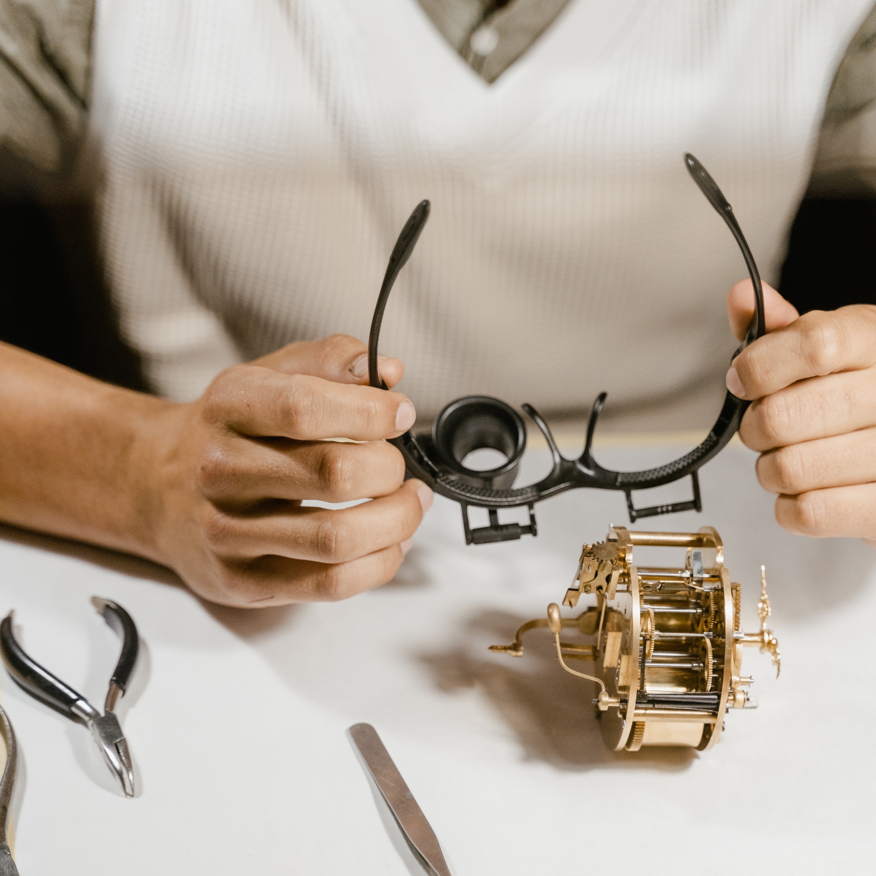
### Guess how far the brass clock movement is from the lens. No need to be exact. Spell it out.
Thirty-nine centimetres

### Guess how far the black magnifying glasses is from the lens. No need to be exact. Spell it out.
Forty-six centimetres

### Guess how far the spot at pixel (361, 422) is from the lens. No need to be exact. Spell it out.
Forty-one centimetres

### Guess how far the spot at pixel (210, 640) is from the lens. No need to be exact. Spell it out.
Forty-six centimetres

